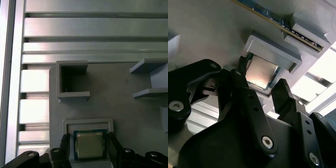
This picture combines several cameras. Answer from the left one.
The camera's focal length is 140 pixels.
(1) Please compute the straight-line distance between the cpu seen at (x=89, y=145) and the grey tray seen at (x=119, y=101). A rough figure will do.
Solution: Approx. 7 cm.
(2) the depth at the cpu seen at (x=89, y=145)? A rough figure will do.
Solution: Approx. 15 cm.
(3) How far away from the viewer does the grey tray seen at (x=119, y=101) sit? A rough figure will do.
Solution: Approx. 18 cm.
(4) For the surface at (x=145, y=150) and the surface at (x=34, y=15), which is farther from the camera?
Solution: The surface at (x=34, y=15).
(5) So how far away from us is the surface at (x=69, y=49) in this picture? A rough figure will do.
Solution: Approx. 19 cm.
